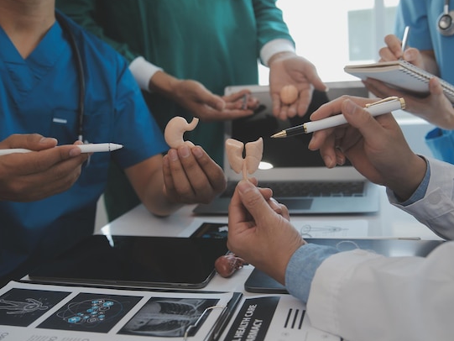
To pick up the white anatomical model piece at (248, 159), how wide is it across?
=> 4.1 cm
The laptop keyboard, length end to end?
=> 22.5 cm
Along whichever side is longest, how long is the writing pen held over notebook at (341, 120)?
=> 15.9 cm
